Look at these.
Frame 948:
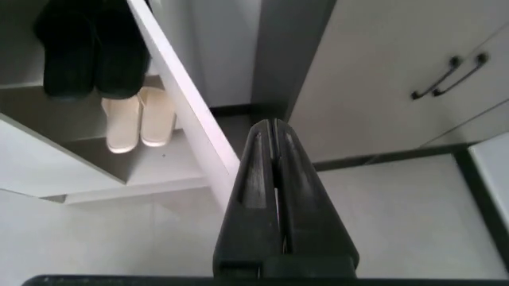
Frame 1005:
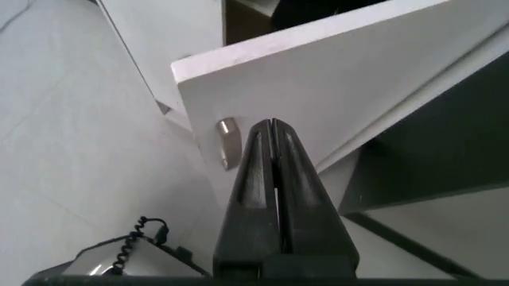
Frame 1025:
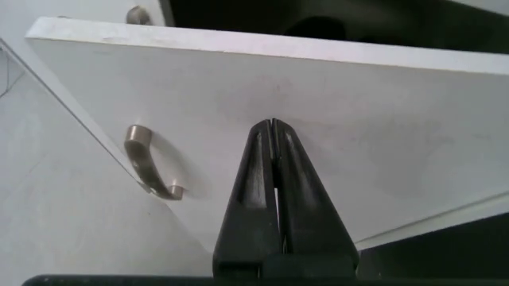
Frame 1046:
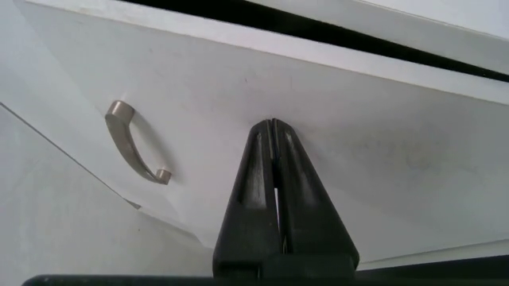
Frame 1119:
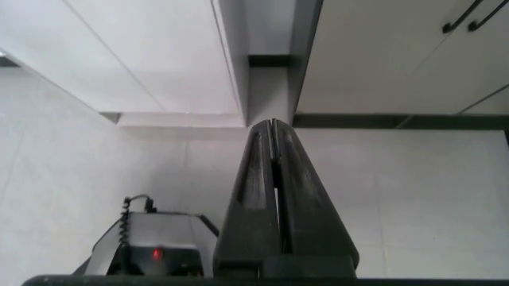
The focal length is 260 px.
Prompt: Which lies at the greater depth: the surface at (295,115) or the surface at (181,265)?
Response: surface at (295,115)

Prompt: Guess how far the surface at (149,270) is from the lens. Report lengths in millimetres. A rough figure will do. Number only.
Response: 832

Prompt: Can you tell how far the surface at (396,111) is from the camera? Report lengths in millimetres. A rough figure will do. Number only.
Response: 1231

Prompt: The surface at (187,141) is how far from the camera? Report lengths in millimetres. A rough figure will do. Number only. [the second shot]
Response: 999

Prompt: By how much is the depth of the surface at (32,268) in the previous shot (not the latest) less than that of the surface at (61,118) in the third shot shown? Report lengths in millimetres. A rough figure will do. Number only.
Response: 180

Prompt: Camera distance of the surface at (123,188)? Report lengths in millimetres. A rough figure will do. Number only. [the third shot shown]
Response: 904

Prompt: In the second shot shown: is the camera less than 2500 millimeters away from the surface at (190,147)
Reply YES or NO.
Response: YES

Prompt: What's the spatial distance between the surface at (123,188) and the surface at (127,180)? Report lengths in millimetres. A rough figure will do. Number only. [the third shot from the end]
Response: 28

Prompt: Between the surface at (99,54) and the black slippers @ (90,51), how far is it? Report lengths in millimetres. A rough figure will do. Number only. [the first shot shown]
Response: 13

